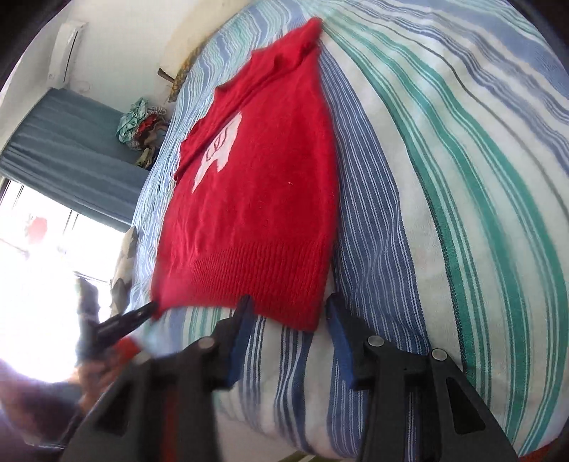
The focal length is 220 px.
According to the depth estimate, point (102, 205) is 136.4 centimeters from the camera.
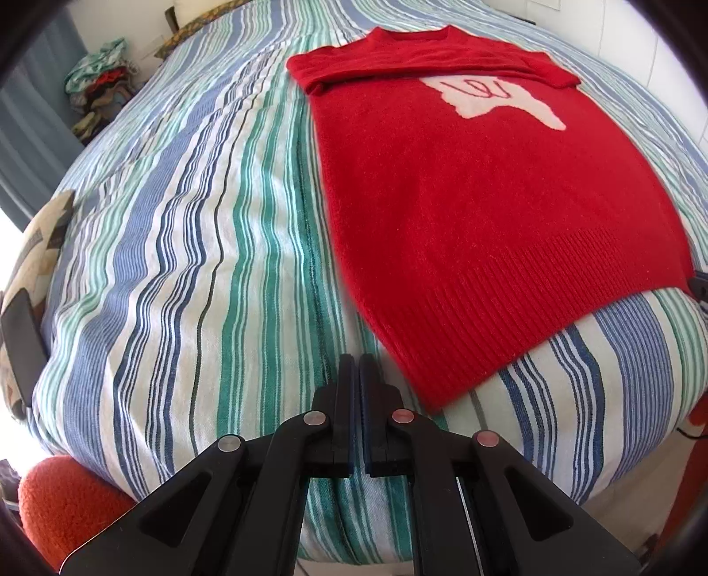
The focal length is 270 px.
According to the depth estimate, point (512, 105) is 18.4 centimeters from the camera.
